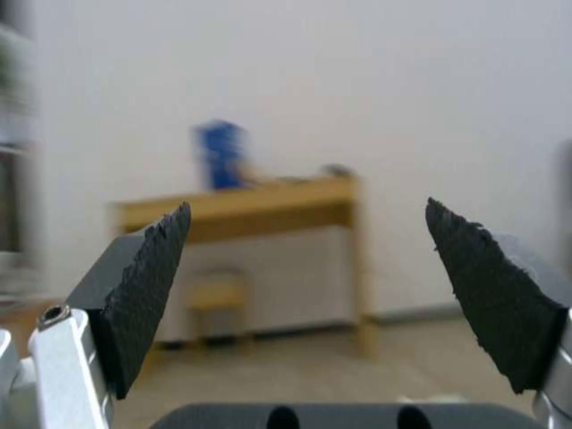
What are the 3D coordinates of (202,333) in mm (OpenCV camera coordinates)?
(-624, 650, 2155)

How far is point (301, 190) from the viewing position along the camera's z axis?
5.383 feet

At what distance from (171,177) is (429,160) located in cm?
183.1

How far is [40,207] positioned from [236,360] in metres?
1.657

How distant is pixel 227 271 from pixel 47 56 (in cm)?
175.1

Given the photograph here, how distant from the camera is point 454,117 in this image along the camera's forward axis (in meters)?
2.018

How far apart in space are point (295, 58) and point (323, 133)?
0.436m

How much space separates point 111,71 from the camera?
2086mm

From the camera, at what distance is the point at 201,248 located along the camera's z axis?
216.8cm

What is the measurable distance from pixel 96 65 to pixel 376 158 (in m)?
2.064

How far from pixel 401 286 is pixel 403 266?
107mm

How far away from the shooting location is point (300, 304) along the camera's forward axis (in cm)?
211.7

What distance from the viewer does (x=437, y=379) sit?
1478 millimetres

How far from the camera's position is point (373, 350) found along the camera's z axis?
1.873m

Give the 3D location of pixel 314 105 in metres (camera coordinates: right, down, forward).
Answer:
(0.191, -0.579, 2.045)

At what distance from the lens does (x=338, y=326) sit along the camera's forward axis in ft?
6.891

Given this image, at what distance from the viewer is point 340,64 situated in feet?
6.655

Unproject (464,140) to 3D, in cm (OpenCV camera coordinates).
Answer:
(123.0, -39.5, 201.8)
